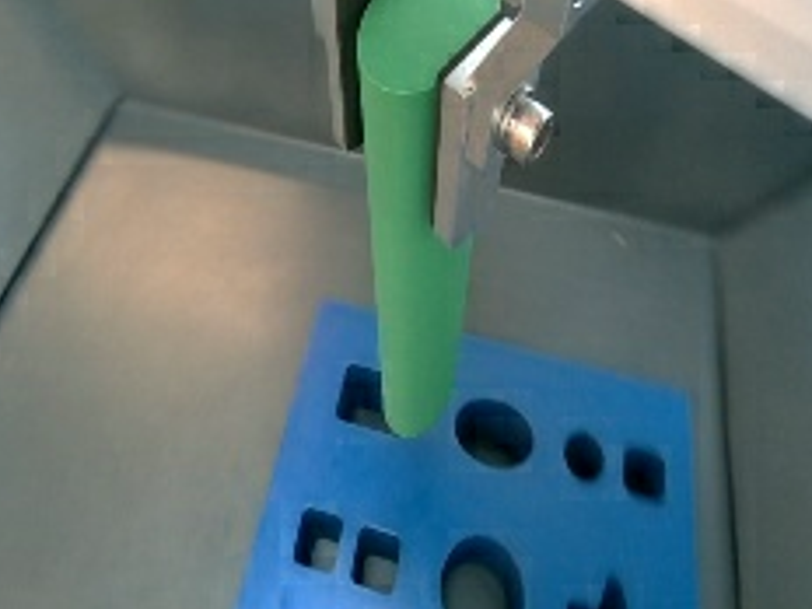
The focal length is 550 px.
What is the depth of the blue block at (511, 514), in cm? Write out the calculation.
True size ~ 23.3 cm
Opposite edges: (264, 514), (691, 514)
Size in pixels = 691 - 264 = 427 px
Depth = focal length * true size / size in pixels = 550 * 23.3 / 427 = 30.0 cm
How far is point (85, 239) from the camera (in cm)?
44.9
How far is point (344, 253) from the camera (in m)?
0.435
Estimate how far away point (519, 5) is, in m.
0.105
